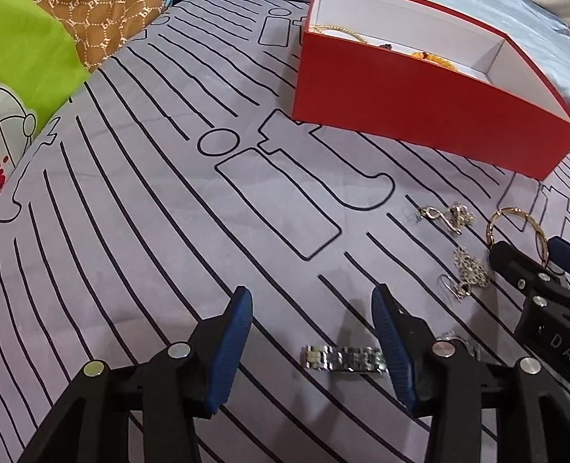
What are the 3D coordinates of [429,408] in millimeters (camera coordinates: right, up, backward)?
(36, -46, -62)

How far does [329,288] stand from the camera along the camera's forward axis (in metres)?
0.14

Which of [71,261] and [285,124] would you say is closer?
[71,261]

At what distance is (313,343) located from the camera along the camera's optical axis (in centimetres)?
13.0

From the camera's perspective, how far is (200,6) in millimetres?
296

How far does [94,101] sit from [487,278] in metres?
0.30

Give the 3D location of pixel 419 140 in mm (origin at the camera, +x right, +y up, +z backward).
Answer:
(94, 63, -192)

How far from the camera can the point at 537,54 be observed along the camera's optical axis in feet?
1.04

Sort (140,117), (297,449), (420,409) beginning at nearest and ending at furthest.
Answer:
(420,409) < (297,449) < (140,117)

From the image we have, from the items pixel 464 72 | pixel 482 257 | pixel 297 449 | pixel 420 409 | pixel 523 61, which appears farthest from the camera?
pixel 464 72

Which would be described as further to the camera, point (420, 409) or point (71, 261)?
point (71, 261)

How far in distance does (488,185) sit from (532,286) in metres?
0.10

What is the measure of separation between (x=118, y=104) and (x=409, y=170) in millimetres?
216

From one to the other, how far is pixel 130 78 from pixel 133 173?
0.11m

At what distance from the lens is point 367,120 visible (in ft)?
0.61

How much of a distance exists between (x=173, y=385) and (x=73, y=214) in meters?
0.13

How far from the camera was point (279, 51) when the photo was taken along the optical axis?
0.798 feet

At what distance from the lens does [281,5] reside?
0.30 m

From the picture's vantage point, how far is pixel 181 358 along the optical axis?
0.251ft

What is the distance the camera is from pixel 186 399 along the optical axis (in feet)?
0.22

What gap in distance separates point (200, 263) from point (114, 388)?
8.0 centimetres

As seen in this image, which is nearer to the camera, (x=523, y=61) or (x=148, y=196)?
(x=148, y=196)

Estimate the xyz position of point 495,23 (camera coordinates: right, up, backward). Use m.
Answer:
(0.363, 0.361, -0.343)
